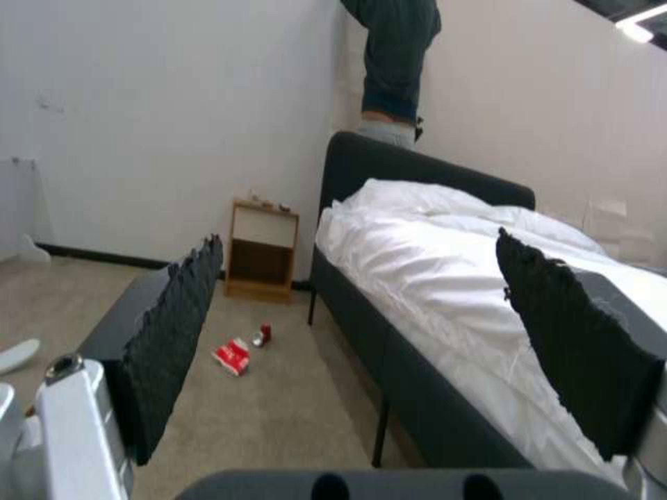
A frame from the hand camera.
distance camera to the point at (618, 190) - 324.7 cm
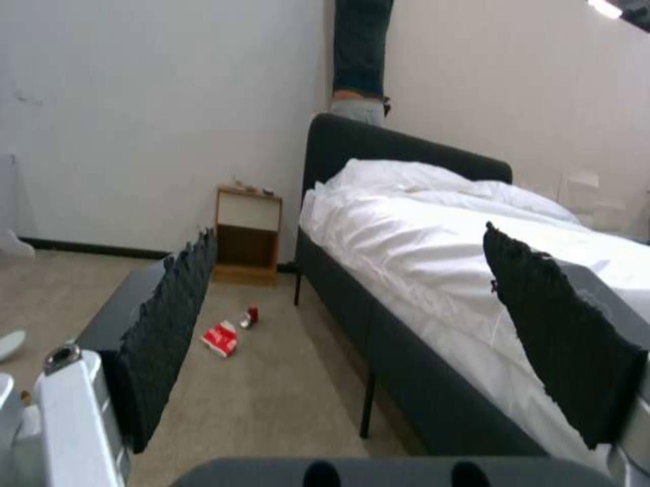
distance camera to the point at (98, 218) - 197.1 cm
